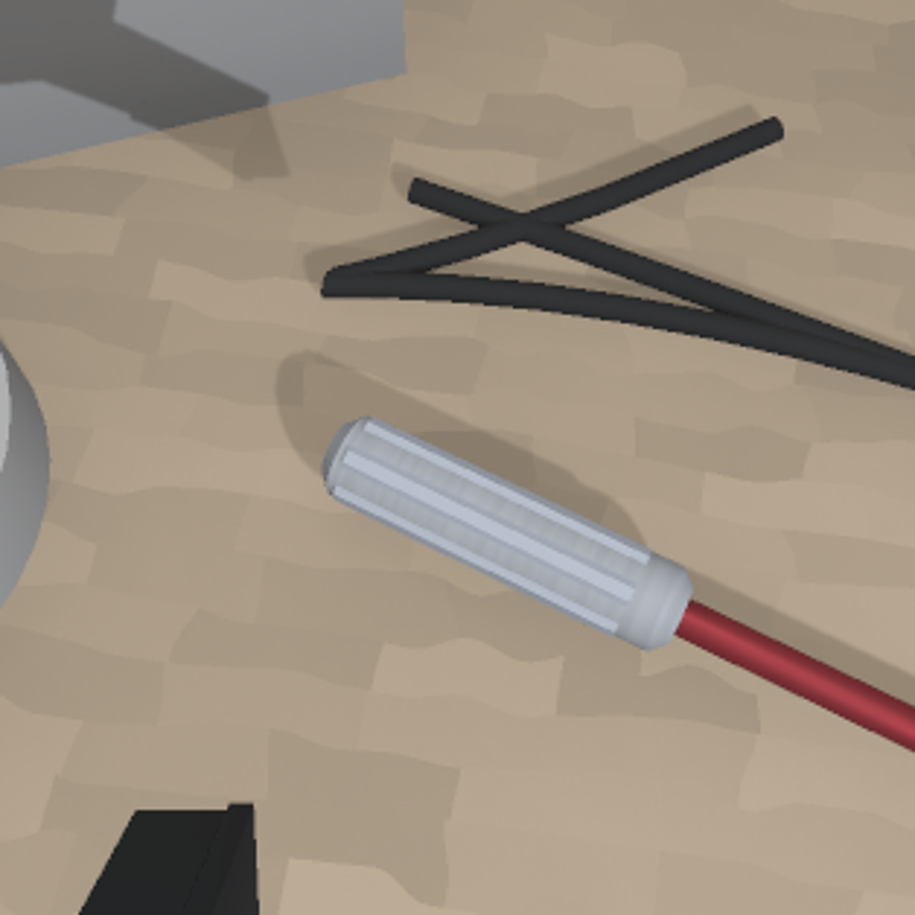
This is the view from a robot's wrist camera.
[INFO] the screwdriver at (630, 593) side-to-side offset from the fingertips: 0.01m to the right
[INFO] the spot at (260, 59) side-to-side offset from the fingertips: 0.07m to the left
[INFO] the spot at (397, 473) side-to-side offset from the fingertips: 0.03m to the left
